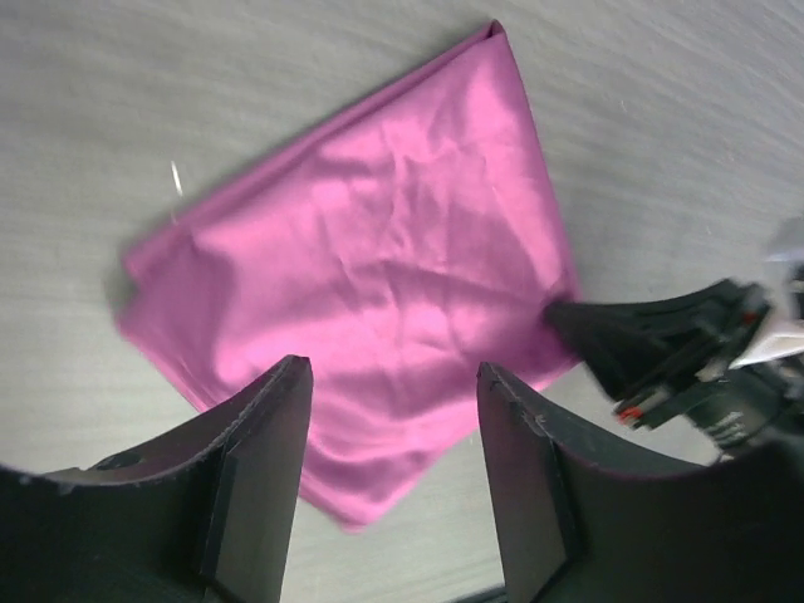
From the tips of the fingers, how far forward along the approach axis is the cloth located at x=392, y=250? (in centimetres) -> Approx. 12.8 centimetres.
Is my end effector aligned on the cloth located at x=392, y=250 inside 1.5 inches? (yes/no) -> No.
